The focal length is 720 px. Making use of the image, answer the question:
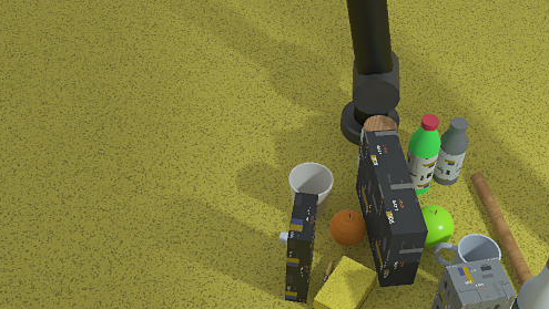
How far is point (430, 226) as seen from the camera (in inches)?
48.16

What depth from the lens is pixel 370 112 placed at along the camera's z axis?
136.7 centimetres

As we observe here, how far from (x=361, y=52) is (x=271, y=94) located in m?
0.296

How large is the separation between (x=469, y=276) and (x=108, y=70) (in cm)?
91.4

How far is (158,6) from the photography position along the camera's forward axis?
5.683 feet

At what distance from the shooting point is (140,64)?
1.589 meters

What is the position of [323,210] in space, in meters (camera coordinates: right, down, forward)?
(0.088, 0.102, 1.299)

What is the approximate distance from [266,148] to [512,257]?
50.3 cm

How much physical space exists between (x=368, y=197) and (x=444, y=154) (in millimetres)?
175

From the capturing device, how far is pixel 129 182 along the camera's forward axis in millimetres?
1364

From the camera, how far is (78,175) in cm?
137.4

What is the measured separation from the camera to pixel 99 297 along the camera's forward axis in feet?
3.929

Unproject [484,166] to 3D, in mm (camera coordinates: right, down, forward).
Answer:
(408, 24, 1400)

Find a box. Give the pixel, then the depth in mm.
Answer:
(389, 208), 1135 mm

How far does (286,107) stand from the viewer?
150.3cm

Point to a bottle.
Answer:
(535,308)
